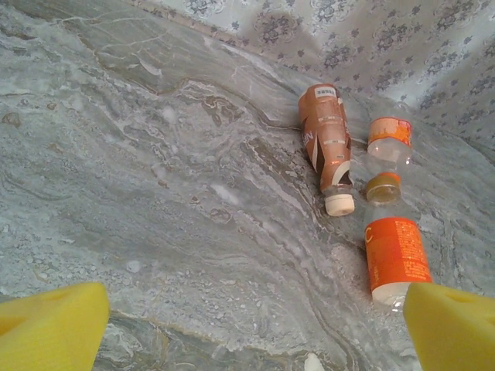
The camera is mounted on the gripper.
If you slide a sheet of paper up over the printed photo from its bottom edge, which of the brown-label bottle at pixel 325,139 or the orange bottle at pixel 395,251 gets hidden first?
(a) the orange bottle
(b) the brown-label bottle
a
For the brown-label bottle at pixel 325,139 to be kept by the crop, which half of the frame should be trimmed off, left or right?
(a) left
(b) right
a
